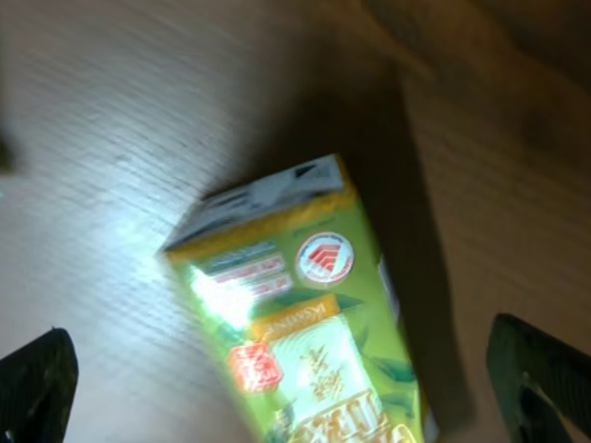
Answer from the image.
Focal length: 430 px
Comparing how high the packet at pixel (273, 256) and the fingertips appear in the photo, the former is higher.
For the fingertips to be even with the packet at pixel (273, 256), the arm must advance 0.6 in.
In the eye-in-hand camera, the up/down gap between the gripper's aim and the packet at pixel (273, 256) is 0.7 in up.
